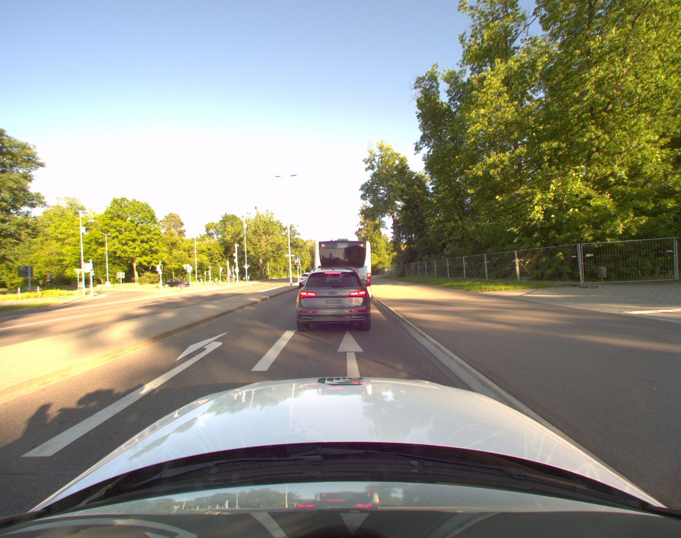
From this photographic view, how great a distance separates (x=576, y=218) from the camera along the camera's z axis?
15393mm

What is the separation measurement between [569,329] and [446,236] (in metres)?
30.5

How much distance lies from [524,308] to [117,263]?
84.1 metres

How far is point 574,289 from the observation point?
12464mm

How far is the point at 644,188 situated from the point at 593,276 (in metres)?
4.59

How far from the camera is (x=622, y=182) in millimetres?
16476

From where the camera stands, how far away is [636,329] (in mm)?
5317

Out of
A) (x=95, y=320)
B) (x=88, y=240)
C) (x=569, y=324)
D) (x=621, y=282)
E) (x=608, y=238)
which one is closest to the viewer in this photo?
(x=569, y=324)

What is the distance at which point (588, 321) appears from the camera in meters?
6.24

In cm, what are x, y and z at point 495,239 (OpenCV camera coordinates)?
(1080, -200, 1987)

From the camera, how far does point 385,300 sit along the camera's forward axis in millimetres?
12794

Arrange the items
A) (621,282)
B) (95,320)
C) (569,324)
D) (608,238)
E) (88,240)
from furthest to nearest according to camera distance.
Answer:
(88,240)
(621,282)
(608,238)
(95,320)
(569,324)

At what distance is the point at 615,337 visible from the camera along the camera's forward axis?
16.0 ft

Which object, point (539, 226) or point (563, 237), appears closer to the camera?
point (563, 237)

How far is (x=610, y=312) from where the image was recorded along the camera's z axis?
7025 mm

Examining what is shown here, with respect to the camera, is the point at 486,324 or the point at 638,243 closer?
the point at 486,324

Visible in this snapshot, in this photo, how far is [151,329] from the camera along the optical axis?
283 inches

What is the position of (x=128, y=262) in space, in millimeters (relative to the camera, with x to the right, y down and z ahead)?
(-50986, -1602, 67161)

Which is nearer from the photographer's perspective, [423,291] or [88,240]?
[423,291]

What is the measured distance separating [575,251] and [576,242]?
1.27m

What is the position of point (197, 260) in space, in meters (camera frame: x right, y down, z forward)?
(-37.69, -2.30, 74.17)

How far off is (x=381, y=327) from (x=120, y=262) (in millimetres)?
82549

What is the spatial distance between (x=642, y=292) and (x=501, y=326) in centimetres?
792
